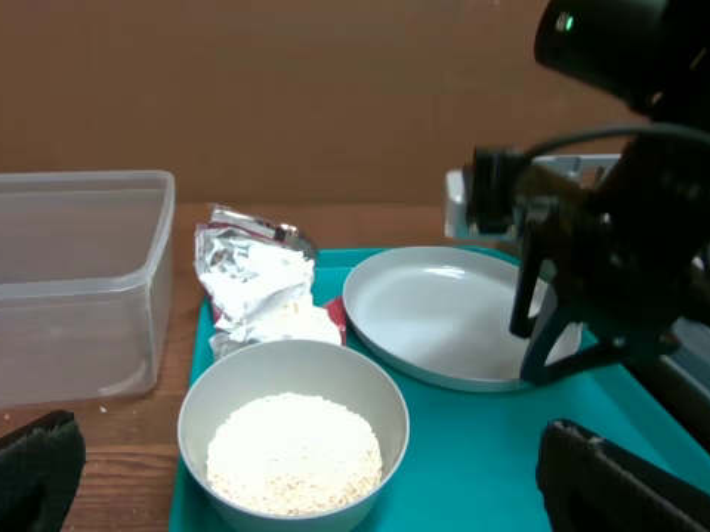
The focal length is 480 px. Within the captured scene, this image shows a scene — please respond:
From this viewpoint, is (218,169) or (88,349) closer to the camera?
(88,349)

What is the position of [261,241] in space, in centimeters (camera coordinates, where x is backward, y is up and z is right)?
(-39.0, 2.0, -7.8)

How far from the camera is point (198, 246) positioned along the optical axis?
0.37 metres

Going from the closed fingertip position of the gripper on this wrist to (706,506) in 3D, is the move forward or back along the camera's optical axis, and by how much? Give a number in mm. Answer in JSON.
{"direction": "back", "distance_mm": 29}

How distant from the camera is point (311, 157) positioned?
59.6cm

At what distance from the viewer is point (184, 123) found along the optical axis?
0.56m

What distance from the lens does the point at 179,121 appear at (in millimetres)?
558

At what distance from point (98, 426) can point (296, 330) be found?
0.14 meters

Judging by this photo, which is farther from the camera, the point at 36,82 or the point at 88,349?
the point at 36,82

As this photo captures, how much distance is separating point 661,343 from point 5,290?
34.0cm

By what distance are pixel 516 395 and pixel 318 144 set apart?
0.38 meters

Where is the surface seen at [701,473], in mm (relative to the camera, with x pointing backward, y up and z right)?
(-290, -119, 197)

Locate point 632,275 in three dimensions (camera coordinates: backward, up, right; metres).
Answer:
(-0.229, -0.004, 0.126)

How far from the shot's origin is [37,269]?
15.97 inches

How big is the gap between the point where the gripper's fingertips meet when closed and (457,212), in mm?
182

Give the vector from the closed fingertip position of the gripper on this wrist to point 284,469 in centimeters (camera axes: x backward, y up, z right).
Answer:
(-16.0, -7.5, -2.9)

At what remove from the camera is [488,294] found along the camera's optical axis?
448 mm

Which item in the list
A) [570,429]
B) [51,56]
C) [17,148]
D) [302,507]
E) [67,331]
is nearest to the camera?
[570,429]

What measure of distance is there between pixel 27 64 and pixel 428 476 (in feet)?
1.93

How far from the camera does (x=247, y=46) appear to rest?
20.76 inches

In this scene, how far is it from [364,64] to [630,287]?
0.42 m

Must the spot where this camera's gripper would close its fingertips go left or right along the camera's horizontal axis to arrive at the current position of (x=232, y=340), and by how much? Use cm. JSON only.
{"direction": "left", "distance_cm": 6.9}

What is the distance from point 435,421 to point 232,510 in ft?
0.50

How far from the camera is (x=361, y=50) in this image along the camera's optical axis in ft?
1.78

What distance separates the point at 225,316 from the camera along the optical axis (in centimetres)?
34.3

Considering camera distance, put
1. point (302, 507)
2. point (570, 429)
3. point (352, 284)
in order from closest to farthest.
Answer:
point (570, 429) < point (302, 507) < point (352, 284)
